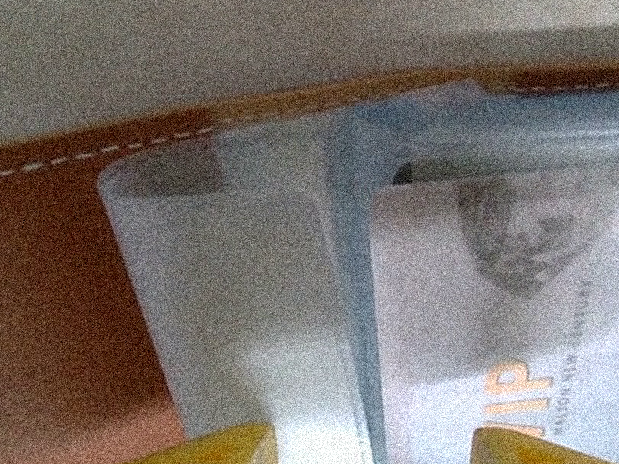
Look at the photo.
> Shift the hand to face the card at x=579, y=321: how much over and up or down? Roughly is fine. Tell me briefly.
Approximately 0.03 m right and 0.02 m up.
